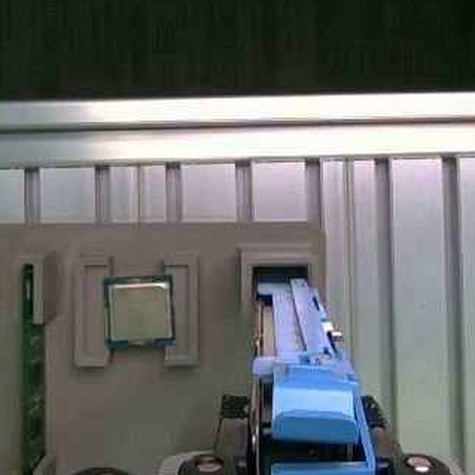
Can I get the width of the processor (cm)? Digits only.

3.5

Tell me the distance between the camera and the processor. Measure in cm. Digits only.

31.1

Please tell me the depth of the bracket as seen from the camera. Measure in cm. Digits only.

11.4

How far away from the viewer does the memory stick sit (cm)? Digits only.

30.4

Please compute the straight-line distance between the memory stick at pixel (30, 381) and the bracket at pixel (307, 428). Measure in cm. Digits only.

24.0

